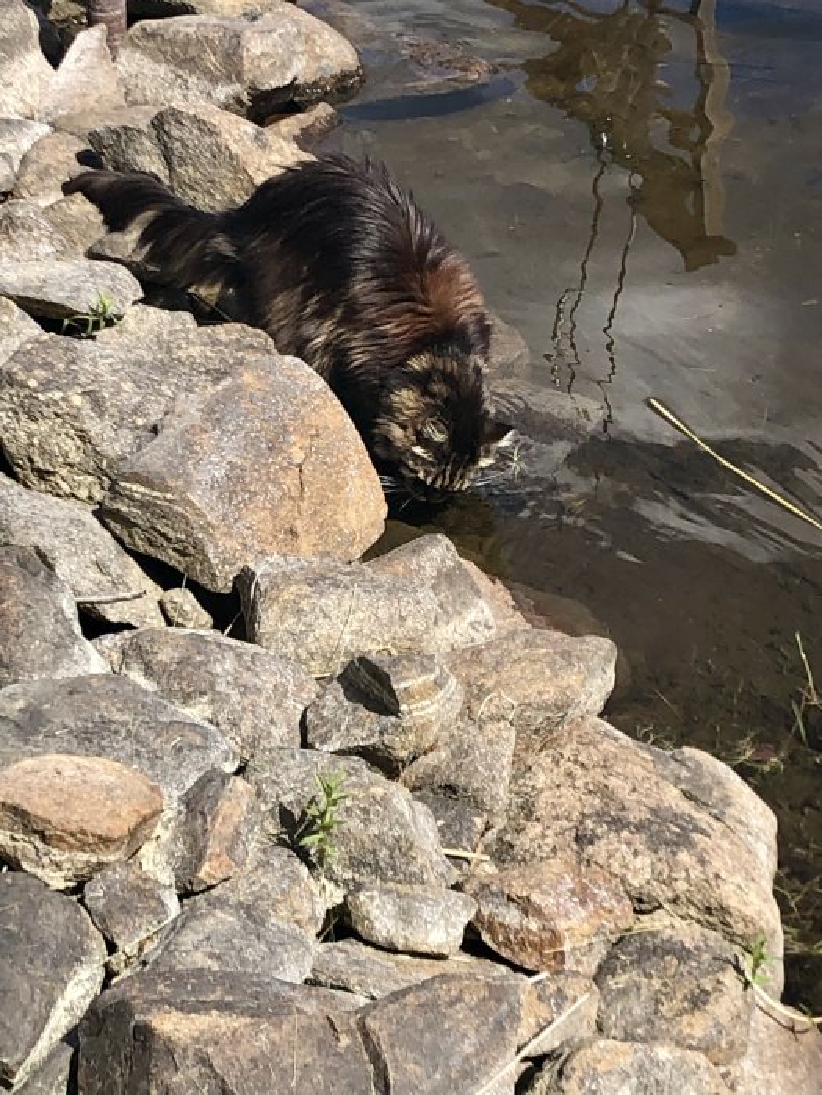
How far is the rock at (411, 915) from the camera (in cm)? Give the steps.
Edge pixels: (345, 900), (475, 914)
Real span ≈ 29.4 cm
Apparent span = √((475 - 345)² + (914 - 900)²) = 131 px
Focal length ≈ 1420 px
Distance = focal length × real span / apparent span = 1420 × 29.4 / 131 = 318.7 cm
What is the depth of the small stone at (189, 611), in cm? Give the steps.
Edge pixels: (169, 589), (203, 630)
Real span ≈ 16.5 cm
Apparent span = √((203 - 169)² + (630 - 589)²) = 53 px
Distance = focal length × real span / apparent span = 1420 × 16.5 / 53 = 442.1 cm
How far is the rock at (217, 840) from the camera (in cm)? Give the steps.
Edge pixels: (213, 771), (213, 887)
Real span ≈ 25.7 cm
Apparent span = 887 - 771 = 116 px
Distance = focal length × real span / apparent span = 1420 × 25.7 / 116 = 314.6 cm
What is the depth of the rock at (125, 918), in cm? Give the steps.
Edge pixels: (105, 869), (141, 957)
Real span ≈ 19.8 cm
Apparent span = √((141 - 105)² + (957 - 869)²) = 95 px
Distance = focal length × real span / apparent span = 1420 × 19.8 / 95 = 296.0 cm
